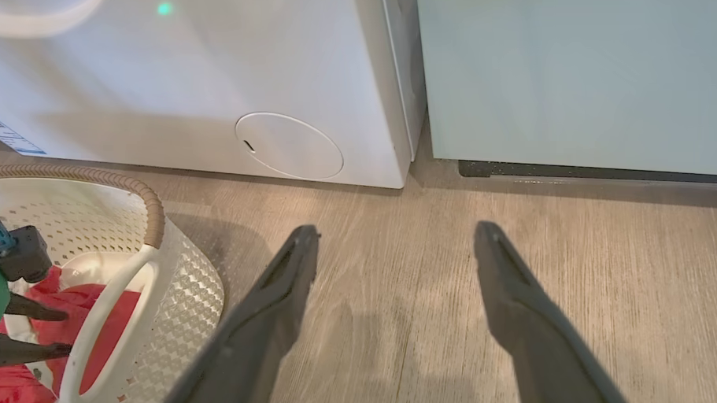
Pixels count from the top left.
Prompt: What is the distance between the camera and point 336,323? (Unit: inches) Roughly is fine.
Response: The depth is 16 inches.

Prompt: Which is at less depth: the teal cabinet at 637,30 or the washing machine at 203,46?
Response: The closer one is the teal cabinet.

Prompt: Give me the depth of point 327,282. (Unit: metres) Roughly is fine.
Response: Depth: 0.42 metres.

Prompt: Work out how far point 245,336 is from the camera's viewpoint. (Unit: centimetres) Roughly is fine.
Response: Depth: 7 centimetres.

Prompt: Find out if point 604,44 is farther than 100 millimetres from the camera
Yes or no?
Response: yes

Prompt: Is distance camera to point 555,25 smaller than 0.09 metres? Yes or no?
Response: no

